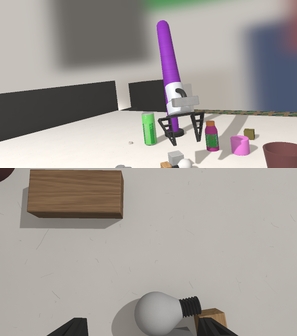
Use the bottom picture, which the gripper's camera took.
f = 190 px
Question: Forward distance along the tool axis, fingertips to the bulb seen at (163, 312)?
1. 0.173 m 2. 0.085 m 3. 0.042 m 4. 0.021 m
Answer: 3

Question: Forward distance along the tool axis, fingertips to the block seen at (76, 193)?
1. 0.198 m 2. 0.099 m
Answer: 2

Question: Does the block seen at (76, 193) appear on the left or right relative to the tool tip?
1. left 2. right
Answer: 1

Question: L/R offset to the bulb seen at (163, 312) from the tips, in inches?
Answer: 0.6 in right.

